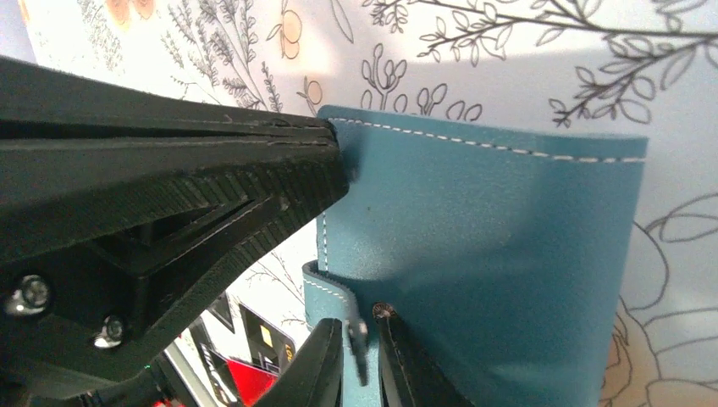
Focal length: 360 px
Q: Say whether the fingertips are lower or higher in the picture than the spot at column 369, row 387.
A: Higher.
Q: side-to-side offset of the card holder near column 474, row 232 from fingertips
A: Right by 19 millimetres.
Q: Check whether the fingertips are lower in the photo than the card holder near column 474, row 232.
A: Yes.
